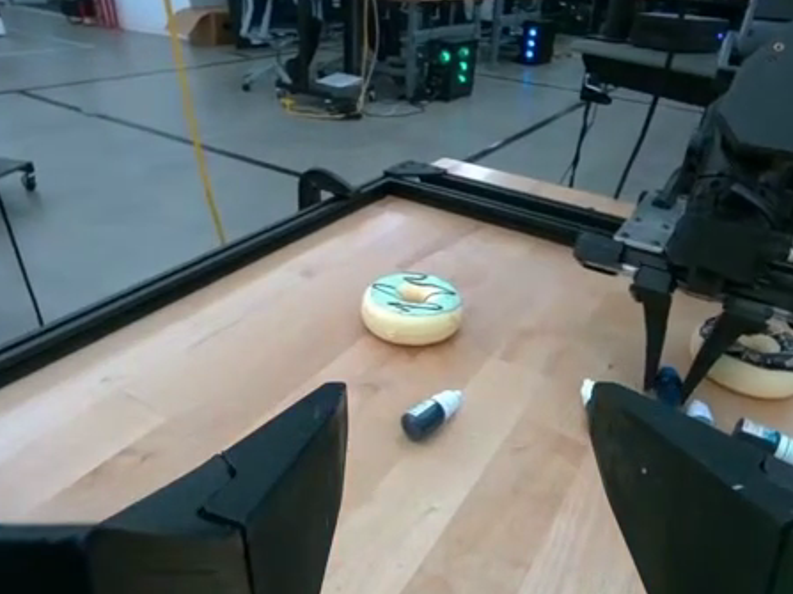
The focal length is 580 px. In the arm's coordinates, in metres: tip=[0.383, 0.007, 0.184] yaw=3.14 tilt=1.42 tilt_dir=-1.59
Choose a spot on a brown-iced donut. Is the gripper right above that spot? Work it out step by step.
Brown-iced donut: pixel (761, 359)
Going straight down, the gripper lands: below the picture
Offset right in the picture ≈ 0.254 m
Offset up in the picture ≈ 0.253 m
Picture right, in the arm's axes = (cos(yaw), sin(yaw)) = (cos(3.14), sin(3.14)) = (-1.000, 0.002)
Picture up, in the arm's axes = (-sin(yaw), cos(yaw)) = (-0.002, -1.000)
Move = offset right × picture right + offset up × picture up = 0.254 × (-1.000, 0.002) + 0.253 × (-0.002, -1.000) = (-0.255, -0.252) m
New position = tip + move = (0.383, 0.007) + (-0.255, -0.252) = (0.128, -0.245) m
Distance to move = √((-0.255)² + (-0.252)²) = 0.359 m
Lined up (within 0.02 m)? 0.359 ≥ 0.02, so no
